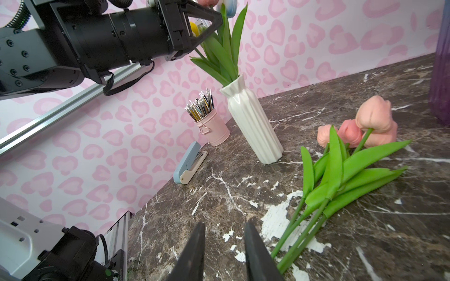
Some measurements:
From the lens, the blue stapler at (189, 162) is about 52.9 cm away.
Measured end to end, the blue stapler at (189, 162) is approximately 14.7 cm.
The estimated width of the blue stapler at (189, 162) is 6.0 cm.
